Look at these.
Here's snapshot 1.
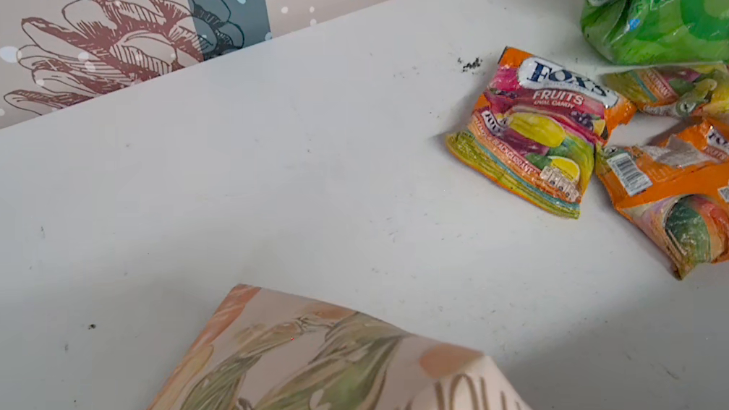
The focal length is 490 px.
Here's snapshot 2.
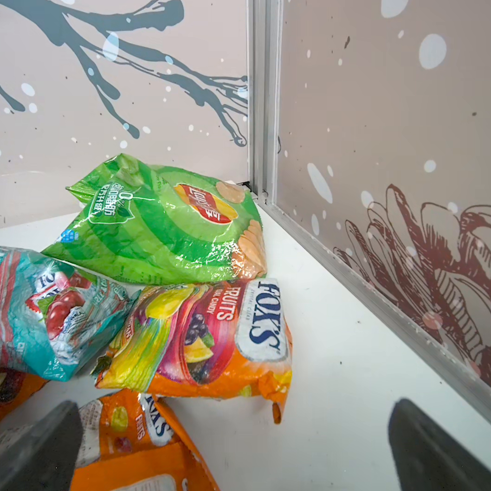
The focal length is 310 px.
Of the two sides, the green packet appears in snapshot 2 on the left.
